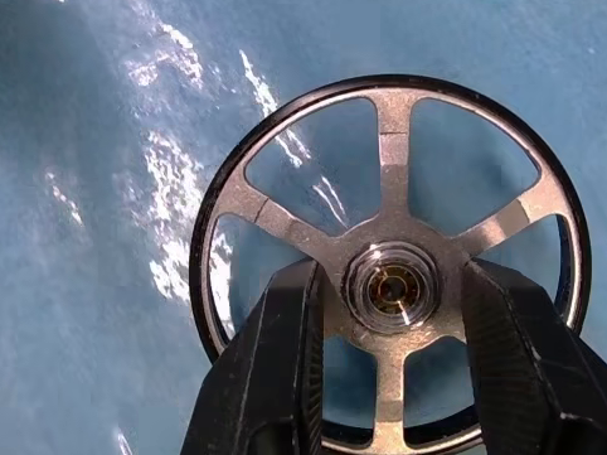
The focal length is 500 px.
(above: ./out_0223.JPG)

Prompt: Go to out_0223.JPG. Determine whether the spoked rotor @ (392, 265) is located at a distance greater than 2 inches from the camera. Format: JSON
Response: {"result": true}

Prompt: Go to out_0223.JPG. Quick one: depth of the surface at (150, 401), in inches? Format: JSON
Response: {"result_in": 5.1}

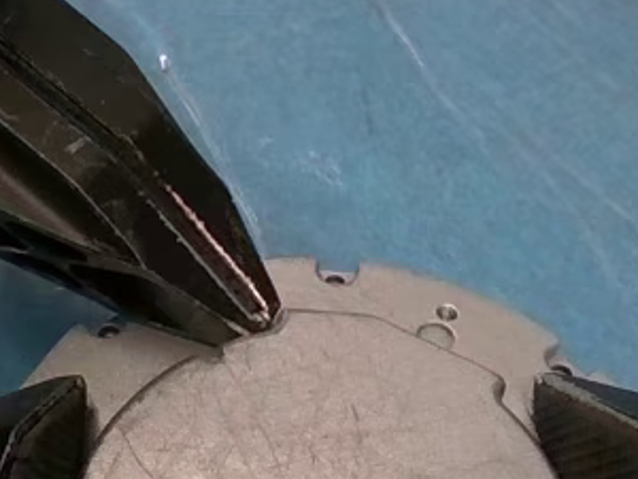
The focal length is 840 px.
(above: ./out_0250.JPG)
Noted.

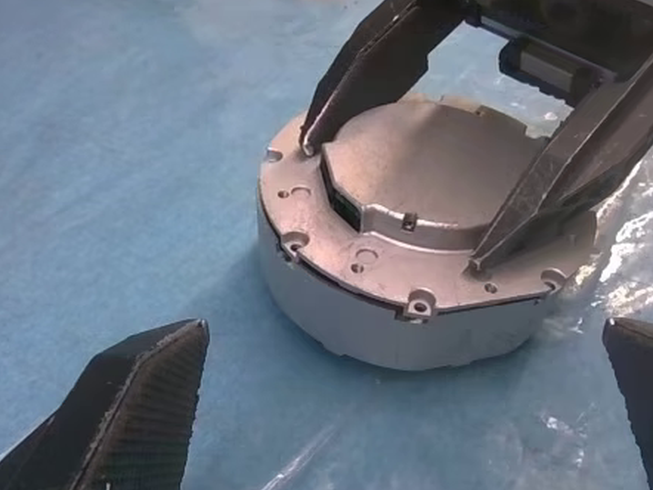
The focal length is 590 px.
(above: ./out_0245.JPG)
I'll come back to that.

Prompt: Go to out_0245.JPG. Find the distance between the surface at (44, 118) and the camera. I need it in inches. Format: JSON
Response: {"result_in": 10.4}

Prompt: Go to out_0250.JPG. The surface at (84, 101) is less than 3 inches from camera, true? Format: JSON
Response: {"result": false}

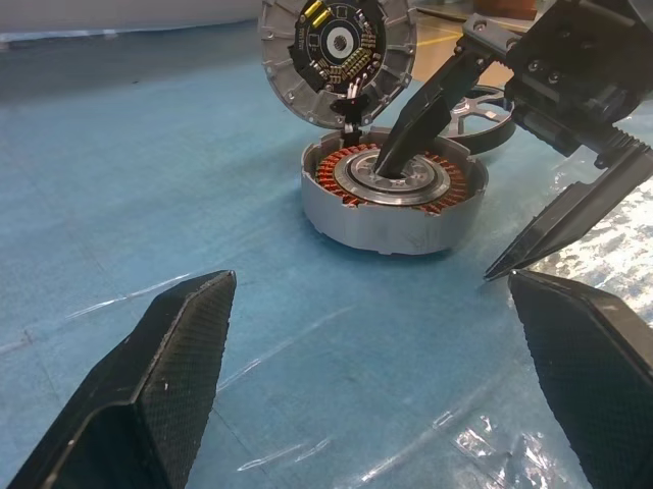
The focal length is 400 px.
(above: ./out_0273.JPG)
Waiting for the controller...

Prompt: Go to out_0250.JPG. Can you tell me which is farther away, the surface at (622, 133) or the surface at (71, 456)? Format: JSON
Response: {"result": "surface at (622, 133)"}

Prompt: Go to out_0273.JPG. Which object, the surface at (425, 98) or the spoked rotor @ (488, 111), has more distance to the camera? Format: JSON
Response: {"result": "spoked rotor @ (488, 111)"}

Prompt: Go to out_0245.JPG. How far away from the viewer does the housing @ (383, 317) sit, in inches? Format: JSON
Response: {"result_in": 5.4}

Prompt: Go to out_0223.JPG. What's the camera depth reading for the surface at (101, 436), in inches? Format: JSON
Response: {"result_in": 5.0}

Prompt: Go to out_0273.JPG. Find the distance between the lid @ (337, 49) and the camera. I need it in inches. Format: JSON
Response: {"result_in": 8.6}

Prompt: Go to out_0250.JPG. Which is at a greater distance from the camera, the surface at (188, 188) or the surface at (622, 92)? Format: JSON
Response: {"result": "surface at (622, 92)"}

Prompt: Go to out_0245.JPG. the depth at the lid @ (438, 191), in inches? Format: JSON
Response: {"result_in": 5.9}

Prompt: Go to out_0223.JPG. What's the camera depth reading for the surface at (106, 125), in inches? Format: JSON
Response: {"result_in": 5.5}

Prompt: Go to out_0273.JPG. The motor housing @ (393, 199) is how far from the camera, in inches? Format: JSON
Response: {"result_in": 7.4}

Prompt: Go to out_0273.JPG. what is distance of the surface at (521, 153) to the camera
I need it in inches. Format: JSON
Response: {"result_in": 11.8}

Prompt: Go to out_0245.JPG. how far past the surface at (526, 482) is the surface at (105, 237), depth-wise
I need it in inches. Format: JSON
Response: {"result_in": 2.5}

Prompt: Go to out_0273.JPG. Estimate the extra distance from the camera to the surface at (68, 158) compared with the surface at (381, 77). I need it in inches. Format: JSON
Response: {"result_in": 1.5}

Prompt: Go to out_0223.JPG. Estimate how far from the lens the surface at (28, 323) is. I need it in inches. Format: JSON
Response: {"result_in": 5.2}

